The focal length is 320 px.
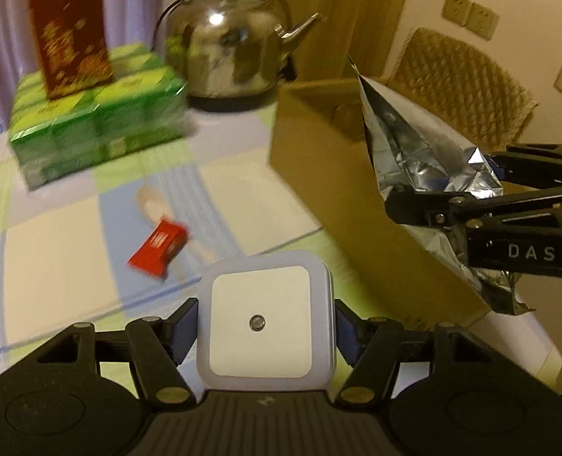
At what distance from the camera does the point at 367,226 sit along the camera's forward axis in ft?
1.034

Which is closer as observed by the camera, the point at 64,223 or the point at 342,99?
the point at 64,223

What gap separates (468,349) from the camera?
0.077 metres

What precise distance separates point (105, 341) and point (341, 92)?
0.423m

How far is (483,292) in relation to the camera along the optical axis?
0.140m

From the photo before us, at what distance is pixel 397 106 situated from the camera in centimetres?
14.6

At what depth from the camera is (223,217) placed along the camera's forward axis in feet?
1.238

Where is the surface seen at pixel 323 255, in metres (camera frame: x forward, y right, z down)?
(0.366, 0.049, 0.031)

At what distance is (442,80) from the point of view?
2.374ft

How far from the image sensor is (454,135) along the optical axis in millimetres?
157

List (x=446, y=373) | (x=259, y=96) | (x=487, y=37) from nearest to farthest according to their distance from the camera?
(x=446, y=373) < (x=259, y=96) < (x=487, y=37)

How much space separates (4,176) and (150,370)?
0.506 metres

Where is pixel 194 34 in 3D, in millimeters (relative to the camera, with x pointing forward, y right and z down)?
(431, -137, -316)

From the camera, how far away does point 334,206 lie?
35.5cm

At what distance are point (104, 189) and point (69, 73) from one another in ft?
0.574

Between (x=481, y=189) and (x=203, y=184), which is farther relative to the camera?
(x=203, y=184)

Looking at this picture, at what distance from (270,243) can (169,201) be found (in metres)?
0.138

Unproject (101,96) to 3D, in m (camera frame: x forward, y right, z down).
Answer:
(0.354, -0.243, -0.180)

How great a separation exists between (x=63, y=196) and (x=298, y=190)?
319 mm

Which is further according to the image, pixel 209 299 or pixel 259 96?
pixel 259 96

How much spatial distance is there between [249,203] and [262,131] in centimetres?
17.0

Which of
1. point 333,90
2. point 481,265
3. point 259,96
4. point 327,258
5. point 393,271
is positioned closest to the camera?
point 481,265

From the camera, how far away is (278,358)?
0.119 metres
